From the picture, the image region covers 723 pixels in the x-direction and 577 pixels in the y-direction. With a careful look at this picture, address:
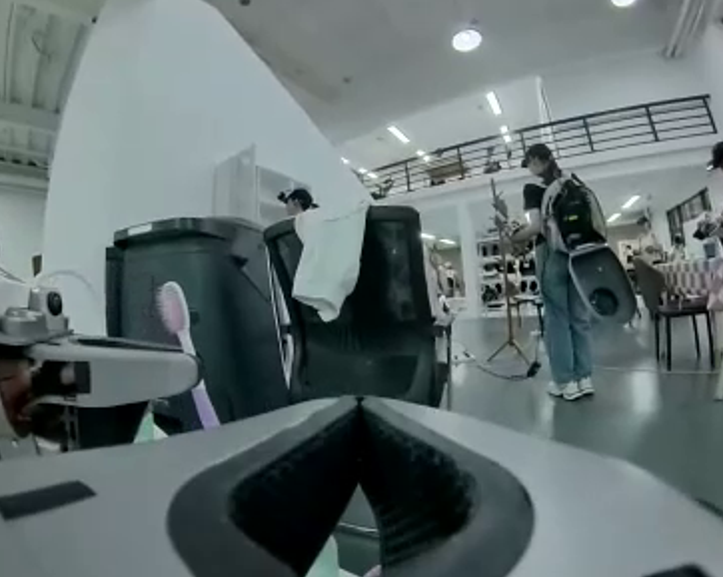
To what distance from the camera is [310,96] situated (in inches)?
203.55

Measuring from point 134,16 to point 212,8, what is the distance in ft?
5.776

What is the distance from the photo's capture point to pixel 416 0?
126.00 inches

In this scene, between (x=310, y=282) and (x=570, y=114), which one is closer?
(x=310, y=282)

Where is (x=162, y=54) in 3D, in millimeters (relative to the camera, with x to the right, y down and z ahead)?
(-1545, -1728, 1631)

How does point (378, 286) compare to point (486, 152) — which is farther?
point (486, 152)

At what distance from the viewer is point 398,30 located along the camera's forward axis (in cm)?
374.0

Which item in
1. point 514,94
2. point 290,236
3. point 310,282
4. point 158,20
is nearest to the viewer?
point 310,282

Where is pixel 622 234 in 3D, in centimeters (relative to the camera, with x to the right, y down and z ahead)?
(490.6, -87.7, 450.8)

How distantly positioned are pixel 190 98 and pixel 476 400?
2.979 m

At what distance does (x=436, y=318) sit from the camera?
862mm

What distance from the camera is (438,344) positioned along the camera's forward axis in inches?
34.47

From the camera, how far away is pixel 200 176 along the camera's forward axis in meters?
2.021

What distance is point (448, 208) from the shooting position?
495.6cm

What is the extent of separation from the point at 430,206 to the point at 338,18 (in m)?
3.474

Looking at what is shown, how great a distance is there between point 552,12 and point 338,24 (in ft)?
11.376

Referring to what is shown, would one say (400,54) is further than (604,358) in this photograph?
Yes

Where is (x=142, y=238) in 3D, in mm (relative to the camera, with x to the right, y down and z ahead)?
(-748, -152, 888)

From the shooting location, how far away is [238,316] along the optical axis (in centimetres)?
98.6

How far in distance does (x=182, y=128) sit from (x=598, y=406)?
10.592ft

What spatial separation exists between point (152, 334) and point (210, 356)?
0.770 feet

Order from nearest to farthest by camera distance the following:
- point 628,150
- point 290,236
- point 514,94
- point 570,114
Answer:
point 290,236 < point 628,150 < point 570,114 < point 514,94

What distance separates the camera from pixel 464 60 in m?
4.236
